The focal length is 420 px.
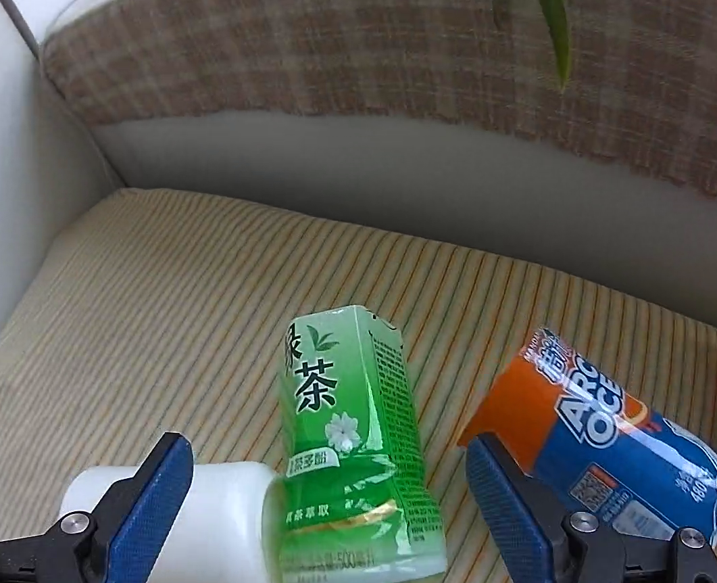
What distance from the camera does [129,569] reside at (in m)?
0.06

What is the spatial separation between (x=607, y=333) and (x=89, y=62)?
46.8 cm

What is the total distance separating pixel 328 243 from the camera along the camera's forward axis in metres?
0.28

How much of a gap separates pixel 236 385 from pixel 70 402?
0.459ft

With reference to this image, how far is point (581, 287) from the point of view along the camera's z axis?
0.23 m

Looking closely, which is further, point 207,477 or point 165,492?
point 207,477

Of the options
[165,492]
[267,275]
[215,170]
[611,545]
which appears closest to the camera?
[611,545]

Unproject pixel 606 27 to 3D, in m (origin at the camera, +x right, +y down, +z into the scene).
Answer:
(0.119, -0.127, 0.142)

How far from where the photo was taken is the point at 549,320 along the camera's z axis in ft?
0.72

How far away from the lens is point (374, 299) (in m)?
0.25

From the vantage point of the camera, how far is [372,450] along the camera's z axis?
0.14 meters

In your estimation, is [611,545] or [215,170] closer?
[611,545]

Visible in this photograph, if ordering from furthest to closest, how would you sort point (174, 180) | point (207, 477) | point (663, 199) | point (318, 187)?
point (174, 180), point (318, 187), point (663, 199), point (207, 477)

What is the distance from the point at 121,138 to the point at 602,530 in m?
0.49

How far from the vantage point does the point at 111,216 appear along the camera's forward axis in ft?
1.18

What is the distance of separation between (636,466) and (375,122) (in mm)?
241

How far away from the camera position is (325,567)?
11.5 cm

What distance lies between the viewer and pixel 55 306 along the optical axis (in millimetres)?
303

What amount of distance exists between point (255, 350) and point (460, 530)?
0.15 meters

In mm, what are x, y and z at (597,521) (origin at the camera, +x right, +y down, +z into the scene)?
(53, 47, 69)

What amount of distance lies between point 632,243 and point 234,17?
0.974ft

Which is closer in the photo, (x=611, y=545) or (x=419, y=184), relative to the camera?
(x=611, y=545)

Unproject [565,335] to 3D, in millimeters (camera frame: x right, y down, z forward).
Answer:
(117, 22, 214)
